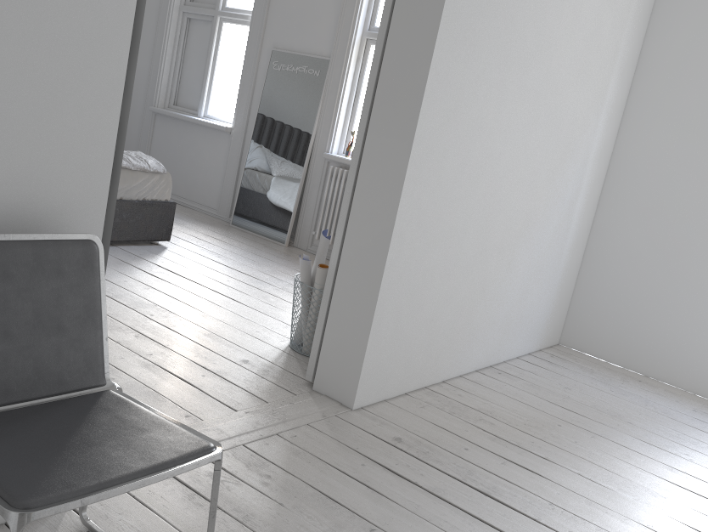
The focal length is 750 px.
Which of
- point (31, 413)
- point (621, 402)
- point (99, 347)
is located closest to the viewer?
point (31, 413)

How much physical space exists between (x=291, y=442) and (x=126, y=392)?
663mm

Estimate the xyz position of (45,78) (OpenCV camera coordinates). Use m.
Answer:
(-0.69, -0.42, 1.67)

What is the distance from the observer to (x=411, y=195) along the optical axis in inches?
119

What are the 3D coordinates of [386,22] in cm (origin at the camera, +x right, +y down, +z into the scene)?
(13, -96, 298)

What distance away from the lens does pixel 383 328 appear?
3.14m

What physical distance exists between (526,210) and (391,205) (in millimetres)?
1226

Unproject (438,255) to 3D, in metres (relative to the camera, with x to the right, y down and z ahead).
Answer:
(0.37, -0.05, 3.34)

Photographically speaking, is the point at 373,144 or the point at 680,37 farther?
the point at 680,37

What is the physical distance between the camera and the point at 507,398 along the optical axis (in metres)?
3.70

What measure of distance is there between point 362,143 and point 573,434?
162 centimetres

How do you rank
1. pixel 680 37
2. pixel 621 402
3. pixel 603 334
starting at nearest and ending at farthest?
pixel 621 402, pixel 680 37, pixel 603 334

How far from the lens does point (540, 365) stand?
4.37 metres

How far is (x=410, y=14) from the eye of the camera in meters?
2.90

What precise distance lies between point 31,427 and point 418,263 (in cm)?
196

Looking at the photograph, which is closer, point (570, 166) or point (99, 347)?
point (99, 347)

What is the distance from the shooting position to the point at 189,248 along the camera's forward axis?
539cm

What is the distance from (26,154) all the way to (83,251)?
0.82ft

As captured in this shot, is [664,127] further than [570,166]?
Yes

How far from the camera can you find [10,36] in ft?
5.20

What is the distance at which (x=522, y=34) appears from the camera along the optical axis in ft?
11.0

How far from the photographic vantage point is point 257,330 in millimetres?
3905

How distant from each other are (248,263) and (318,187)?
1082 mm
